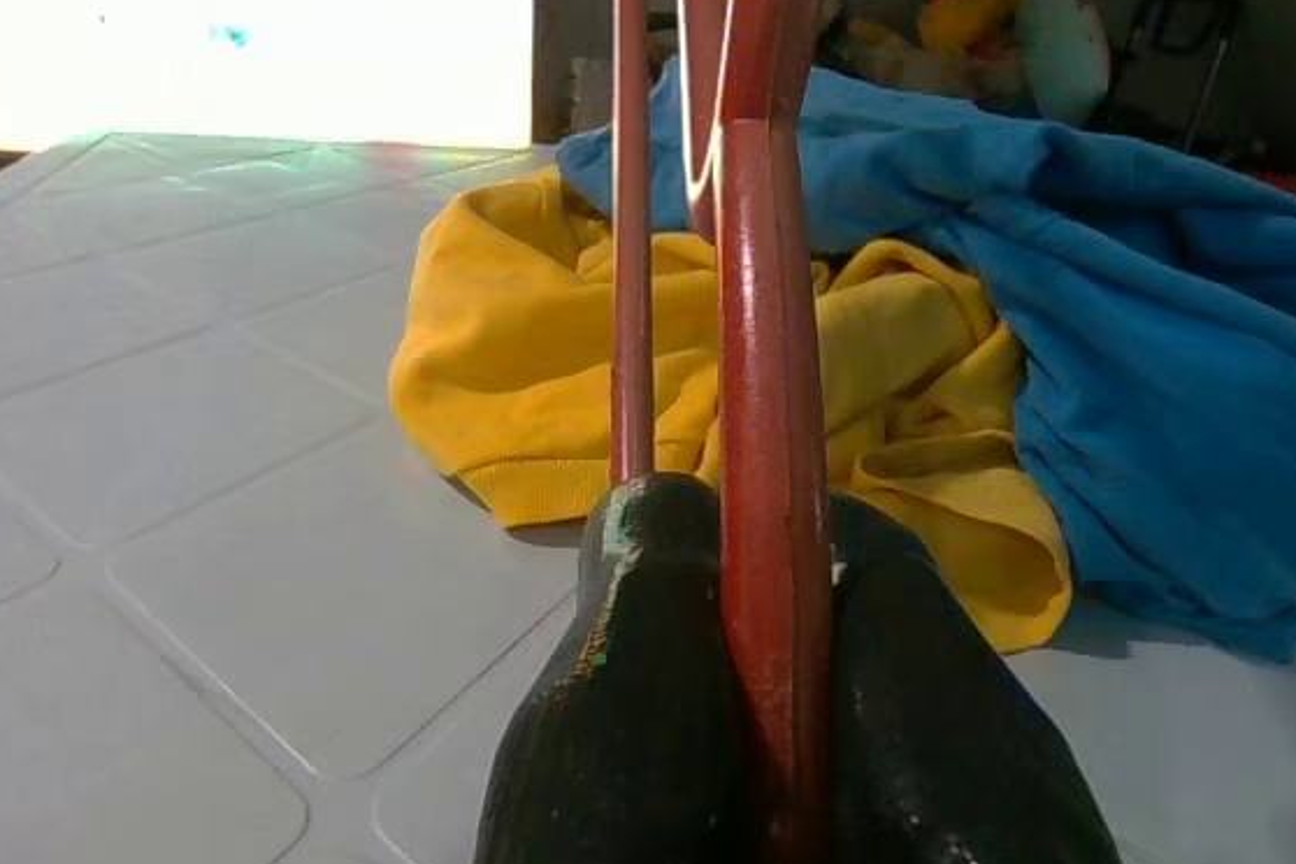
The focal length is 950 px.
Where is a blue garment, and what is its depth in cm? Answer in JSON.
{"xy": [1220, 409], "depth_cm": 22.5}
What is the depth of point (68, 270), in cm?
42.8
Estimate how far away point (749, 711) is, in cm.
6.5
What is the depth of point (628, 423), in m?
0.128
